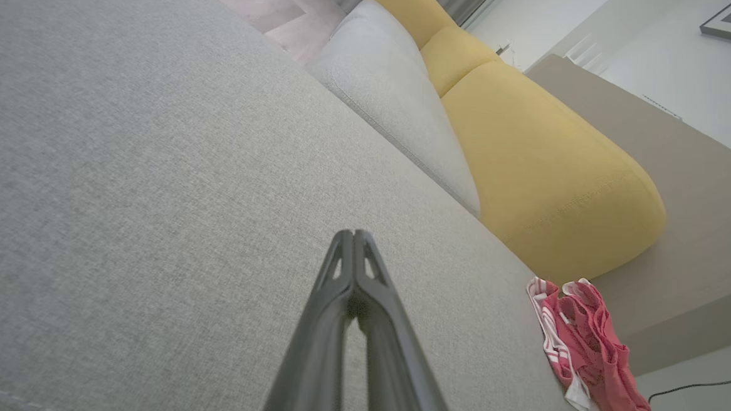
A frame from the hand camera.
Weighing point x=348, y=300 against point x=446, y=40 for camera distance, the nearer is point x=348, y=300.
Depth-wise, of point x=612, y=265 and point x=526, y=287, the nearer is point x=526, y=287.
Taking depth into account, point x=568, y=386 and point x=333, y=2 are three hundred fifty-eight centimetres apart.
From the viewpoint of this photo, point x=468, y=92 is one hundred forty-five centimetres away.
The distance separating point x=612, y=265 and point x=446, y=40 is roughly one hundred ninety-two centimetres.
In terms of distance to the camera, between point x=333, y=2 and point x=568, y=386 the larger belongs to point x=333, y=2.
